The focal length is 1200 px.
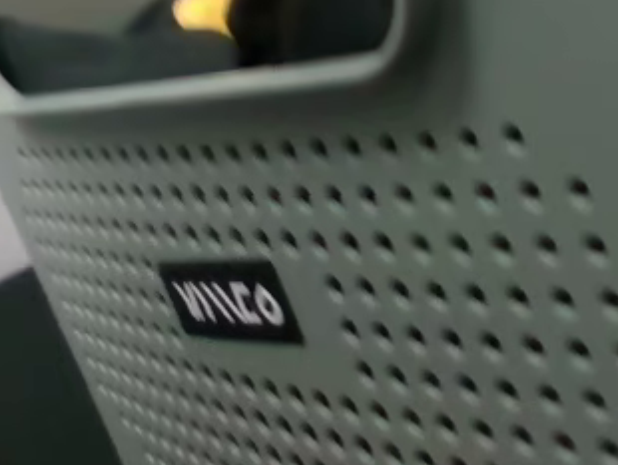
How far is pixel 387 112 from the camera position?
9.63 inches

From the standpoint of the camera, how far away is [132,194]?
0.35 metres

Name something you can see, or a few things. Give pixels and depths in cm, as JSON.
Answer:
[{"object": "storage box", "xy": [597, 344], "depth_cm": 23.5}]

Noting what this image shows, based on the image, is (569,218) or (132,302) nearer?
(569,218)

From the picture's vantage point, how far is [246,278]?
319 mm

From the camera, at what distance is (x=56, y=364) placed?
640mm

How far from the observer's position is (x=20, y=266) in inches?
32.41

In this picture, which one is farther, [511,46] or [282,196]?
[282,196]

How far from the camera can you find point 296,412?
333 mm

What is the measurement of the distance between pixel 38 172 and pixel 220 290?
87mm

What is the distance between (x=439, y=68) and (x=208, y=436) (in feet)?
0.63

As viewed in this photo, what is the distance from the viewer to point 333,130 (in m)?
0.26

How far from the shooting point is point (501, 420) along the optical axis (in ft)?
0.88

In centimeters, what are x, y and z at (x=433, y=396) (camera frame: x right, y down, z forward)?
(2.9, 3.8, 28.1)

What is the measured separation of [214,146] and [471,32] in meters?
0.10

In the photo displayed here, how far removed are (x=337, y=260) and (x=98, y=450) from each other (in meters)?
0.28

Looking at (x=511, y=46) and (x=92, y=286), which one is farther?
(x=92, y=286)

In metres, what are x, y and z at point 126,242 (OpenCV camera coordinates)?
(-0.054, 0.003, 0.364)
